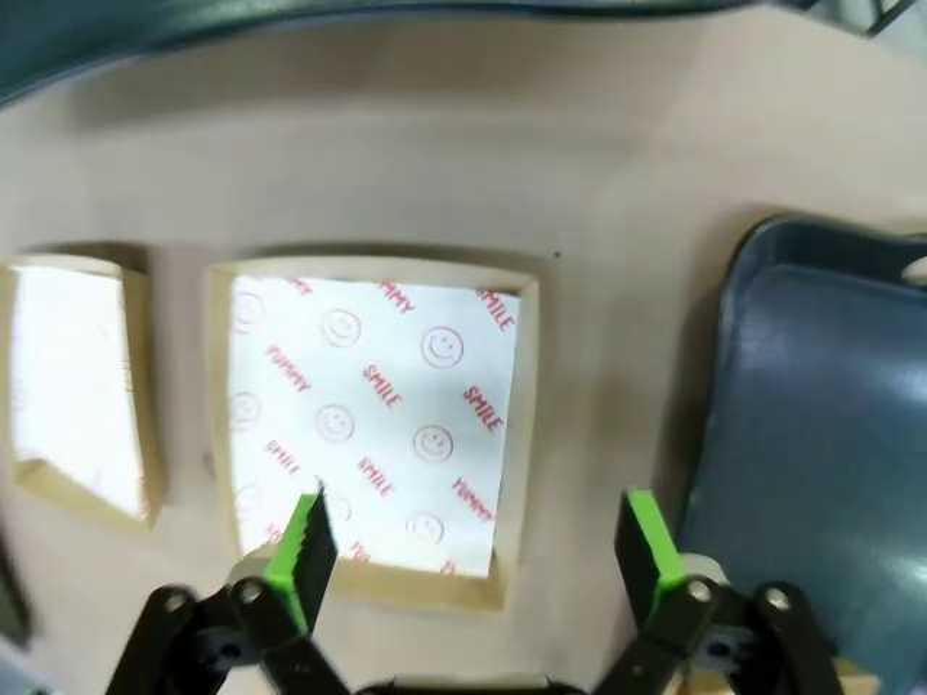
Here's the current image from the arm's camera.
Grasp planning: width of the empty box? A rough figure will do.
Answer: 14 cm.
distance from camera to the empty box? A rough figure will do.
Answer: 23 cm.
